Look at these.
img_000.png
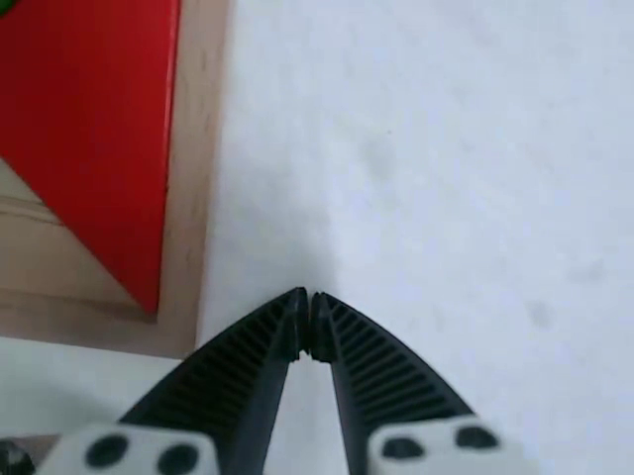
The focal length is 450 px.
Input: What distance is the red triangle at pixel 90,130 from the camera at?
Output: Looks like 10 cm.
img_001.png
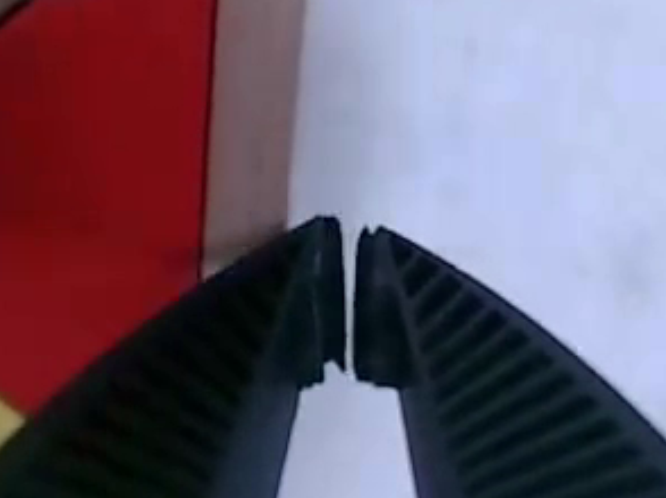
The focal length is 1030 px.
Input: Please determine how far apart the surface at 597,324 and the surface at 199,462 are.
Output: About 9 cm.
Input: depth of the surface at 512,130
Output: It's roughly 15 cm from the lens.
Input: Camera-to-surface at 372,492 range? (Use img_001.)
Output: Roughly 18 cm from the viewpoint.
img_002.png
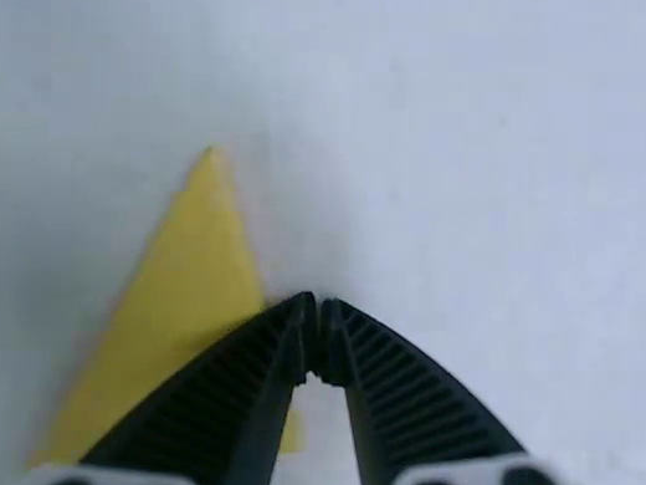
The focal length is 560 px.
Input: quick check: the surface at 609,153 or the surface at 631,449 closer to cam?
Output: The surface at 609,153 is nearer the lens.
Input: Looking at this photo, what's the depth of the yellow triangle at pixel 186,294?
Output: Roughly 14 cm.
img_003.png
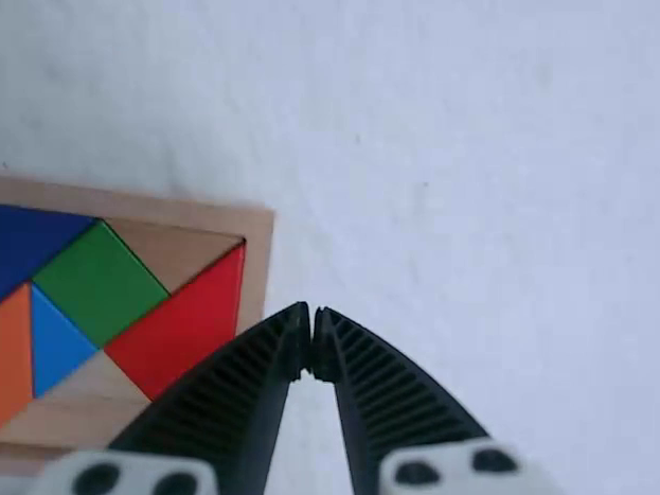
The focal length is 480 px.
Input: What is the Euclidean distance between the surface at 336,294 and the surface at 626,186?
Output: Just about 12 cm.
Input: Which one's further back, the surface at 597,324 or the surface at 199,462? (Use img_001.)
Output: The surface at 597,324 sits farther back.
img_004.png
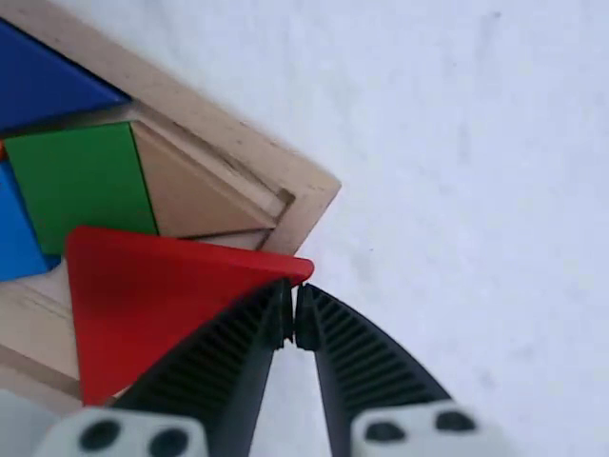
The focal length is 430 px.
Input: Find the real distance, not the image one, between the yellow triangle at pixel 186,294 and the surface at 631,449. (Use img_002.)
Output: Straight line: 12 cm.
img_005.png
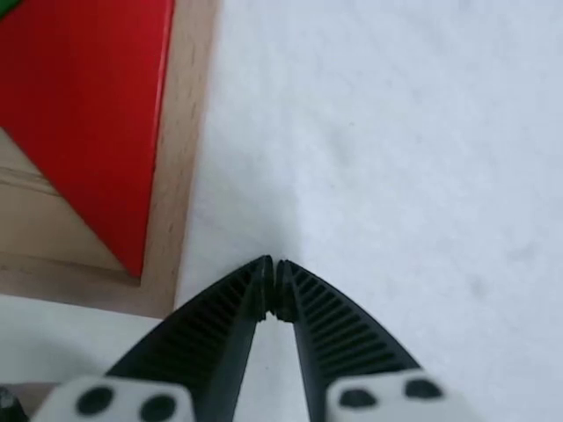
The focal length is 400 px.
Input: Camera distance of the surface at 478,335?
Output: Maybe 14 cm.
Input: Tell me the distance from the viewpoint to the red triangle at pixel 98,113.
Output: Estimated at 11 cm.
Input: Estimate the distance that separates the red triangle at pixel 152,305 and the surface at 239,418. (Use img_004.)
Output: Roughly 6 cm in a straight line.
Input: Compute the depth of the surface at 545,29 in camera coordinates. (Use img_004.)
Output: Roughly 12 cm from the viewpoint.
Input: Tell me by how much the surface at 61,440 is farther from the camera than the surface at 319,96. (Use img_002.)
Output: It's 3 cm deeper.
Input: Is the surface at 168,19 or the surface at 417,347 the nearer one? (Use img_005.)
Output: That would be the surface at 168,19.
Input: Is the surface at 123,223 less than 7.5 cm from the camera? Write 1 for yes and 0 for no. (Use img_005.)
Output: 0
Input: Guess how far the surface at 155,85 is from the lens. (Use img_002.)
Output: 12 cm.
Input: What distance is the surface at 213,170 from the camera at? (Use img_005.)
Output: Maybe 12 cm.
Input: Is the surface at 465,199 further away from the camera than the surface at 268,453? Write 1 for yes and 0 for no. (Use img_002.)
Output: 1
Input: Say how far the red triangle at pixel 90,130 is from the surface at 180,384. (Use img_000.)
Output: They're about 6 cm apart.
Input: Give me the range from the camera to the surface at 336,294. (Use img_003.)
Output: Its depth is about 19 cm.
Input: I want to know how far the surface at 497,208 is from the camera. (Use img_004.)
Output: 14 cm, roughly.
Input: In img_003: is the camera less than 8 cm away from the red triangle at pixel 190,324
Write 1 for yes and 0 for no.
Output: 0
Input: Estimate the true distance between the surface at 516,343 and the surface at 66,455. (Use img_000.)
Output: About 12 cm, straight-line.
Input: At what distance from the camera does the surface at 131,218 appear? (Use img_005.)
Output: Maybe 12 cm.
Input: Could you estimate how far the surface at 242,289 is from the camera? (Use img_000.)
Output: Maybe 13 cm.
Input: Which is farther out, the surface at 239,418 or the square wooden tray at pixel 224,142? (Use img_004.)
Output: Looks like the square wooden tray at pixel 224,142.
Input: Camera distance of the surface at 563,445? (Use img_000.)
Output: The camera is 16 cm from the surface at 563,445.
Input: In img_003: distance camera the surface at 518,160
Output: Close to 18 cm.
